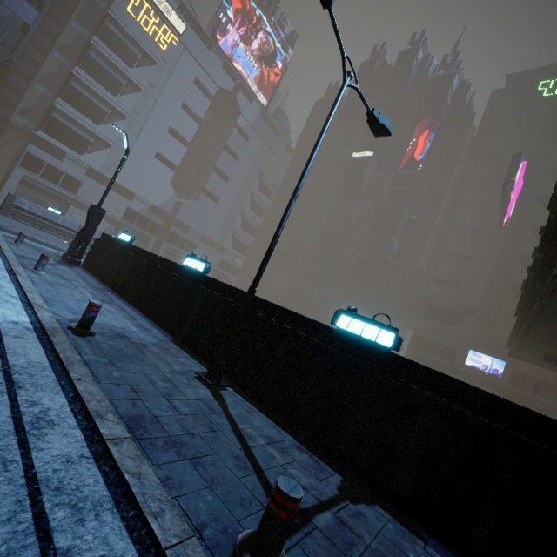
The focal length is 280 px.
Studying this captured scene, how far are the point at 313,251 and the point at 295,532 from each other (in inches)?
3000

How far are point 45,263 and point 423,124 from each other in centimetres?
8522

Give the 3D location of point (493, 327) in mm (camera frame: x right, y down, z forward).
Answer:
(38130, 8740, 49500)

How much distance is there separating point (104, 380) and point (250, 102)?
263 feet

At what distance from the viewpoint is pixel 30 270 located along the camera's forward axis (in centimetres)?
846

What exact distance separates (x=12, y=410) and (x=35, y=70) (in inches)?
2953

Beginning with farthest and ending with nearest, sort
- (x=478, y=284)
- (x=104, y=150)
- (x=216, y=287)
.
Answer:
(x=478, y=284) → (x=104, y=150) → (x=216, y=287)

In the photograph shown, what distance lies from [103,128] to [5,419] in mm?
60659

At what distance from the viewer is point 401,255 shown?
207 feet

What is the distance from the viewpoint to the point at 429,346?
5412 cm

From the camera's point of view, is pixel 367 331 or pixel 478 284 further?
pixel 478 284

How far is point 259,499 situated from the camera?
2.89 m

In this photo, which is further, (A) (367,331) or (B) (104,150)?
(B) (104,150)

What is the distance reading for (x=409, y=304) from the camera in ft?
204

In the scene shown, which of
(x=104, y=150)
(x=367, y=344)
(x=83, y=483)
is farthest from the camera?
(x=104, y=150)

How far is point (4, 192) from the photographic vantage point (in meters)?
41.7

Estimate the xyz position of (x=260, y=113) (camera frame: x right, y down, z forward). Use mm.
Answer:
(-4713, -43563, 73562)

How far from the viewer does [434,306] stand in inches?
2221

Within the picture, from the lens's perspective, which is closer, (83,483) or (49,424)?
(83,483)

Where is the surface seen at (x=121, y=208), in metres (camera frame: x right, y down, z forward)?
(-30.25, -13.49, 53.62)

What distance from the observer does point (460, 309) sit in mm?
53719

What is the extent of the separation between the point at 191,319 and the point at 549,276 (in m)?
16.2

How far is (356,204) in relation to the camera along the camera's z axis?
70.4 meters
